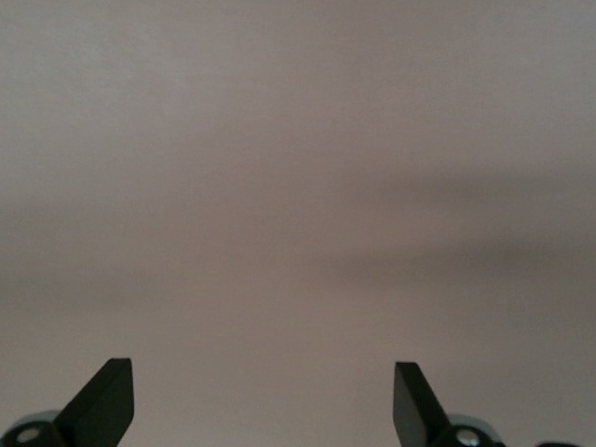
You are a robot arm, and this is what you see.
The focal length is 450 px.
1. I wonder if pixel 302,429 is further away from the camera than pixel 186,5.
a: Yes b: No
a
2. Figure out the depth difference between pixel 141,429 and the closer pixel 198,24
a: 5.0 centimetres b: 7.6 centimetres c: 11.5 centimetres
c
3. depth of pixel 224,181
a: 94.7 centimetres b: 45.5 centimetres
b
